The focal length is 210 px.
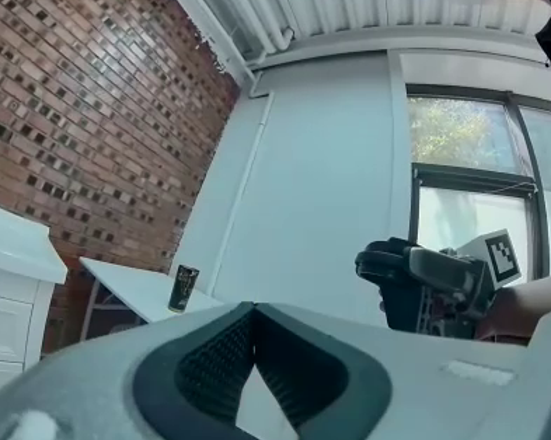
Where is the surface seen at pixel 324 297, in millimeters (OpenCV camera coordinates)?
(236, 372, 988)

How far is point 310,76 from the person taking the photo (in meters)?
1.495

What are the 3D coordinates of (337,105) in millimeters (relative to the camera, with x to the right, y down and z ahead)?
(435, -768, 1306)

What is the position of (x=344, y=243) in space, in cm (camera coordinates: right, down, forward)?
(33.9, 11.6, 103.5)

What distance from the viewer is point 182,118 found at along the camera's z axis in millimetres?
1245

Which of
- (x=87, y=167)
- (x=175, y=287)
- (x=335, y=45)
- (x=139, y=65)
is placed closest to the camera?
(x=175, y=287)

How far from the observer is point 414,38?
3.547ft

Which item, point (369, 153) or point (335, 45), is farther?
point (335, 45)

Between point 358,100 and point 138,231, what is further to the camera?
point 358,100

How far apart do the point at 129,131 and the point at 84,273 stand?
82.1cm

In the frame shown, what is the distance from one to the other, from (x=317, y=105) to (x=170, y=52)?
1.072 m

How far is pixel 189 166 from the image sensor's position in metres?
1.394

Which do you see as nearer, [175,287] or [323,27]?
[175,287]

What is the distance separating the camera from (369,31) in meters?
1.243

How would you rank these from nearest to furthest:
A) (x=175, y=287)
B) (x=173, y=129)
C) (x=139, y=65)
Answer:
(x=175, y=287)
(x=139, y=65)
(x=173, y=129)

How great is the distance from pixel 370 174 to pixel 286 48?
1275 millimetres

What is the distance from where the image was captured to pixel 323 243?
3.533 ft

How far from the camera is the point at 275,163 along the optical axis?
52.92 inches

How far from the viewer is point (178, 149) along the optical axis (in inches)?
50.21

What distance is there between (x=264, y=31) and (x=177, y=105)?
3.009ft

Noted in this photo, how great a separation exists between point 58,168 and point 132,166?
40.2cm

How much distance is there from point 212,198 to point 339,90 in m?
1.211

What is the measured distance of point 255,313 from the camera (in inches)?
4.09
